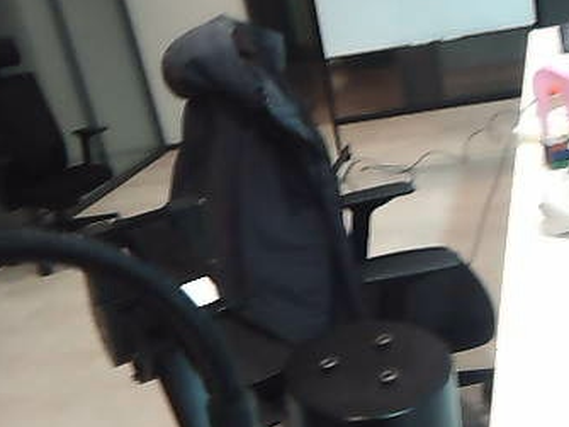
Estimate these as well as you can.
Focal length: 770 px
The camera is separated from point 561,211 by 125.7 cm.
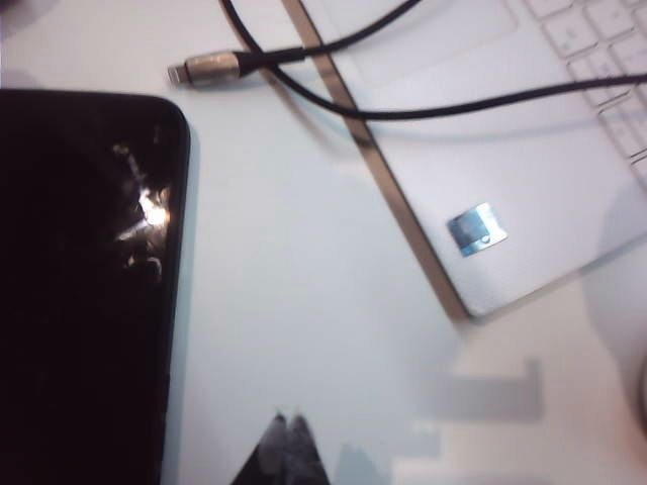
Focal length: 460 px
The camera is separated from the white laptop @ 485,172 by 17.0 cm.
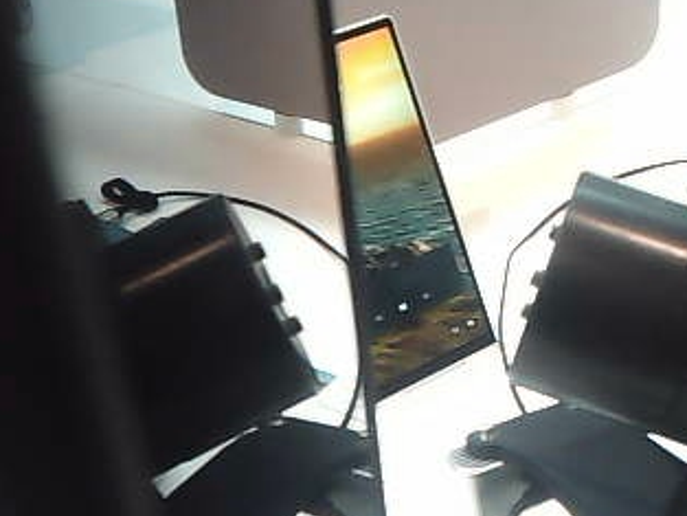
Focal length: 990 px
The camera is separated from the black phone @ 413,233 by 55.3 cm.
